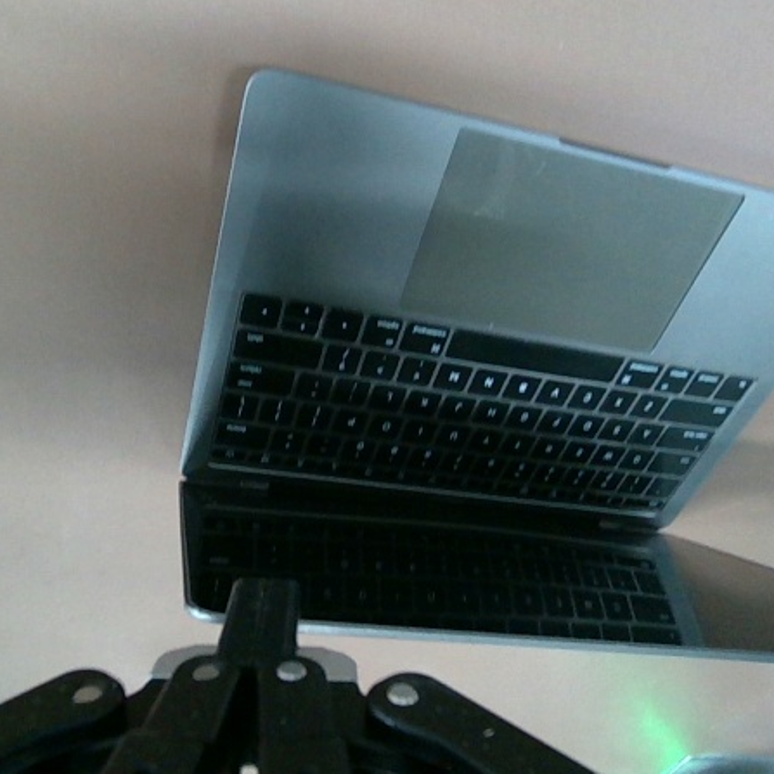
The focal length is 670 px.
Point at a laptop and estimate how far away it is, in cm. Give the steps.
Position in the image: (492, 341)
Edges: (513, 639), (546, 136)
Apparent size = sqrt((546 - 513)^2 + (639 - 136)^2) = 504 px
True size ≈ 22.9 cm
Distance from the camera = focal length * true size / apparent size = 670 * 22.9 / 504 = 30.4 cm
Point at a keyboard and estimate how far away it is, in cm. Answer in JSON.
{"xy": [341, 393], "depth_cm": 33.2}
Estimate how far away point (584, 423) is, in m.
0.359
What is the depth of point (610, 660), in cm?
51.1
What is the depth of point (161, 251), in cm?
28.8
